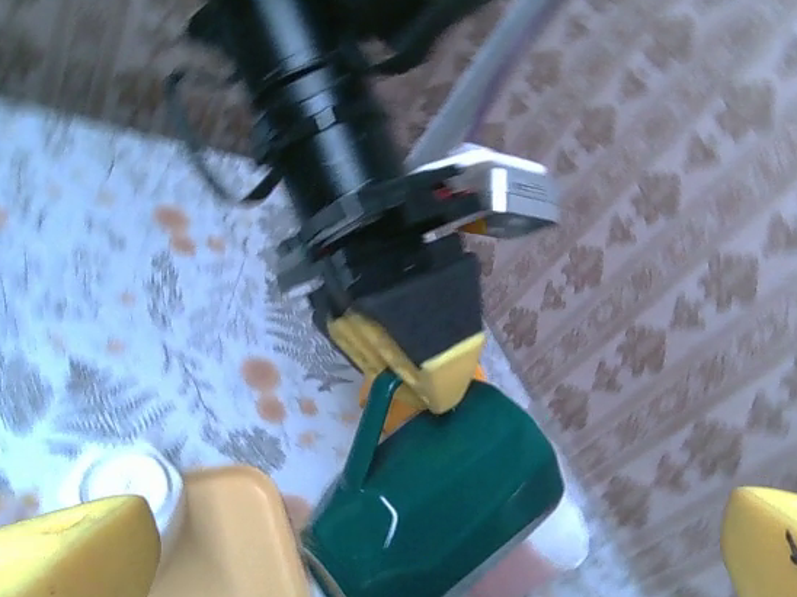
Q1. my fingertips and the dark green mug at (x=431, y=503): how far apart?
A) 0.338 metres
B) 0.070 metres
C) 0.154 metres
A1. C

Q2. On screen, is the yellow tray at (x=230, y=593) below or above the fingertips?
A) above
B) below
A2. B

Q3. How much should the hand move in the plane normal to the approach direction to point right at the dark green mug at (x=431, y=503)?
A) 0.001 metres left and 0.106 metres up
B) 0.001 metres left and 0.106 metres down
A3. B

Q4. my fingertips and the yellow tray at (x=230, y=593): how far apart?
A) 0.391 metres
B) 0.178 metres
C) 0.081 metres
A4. A

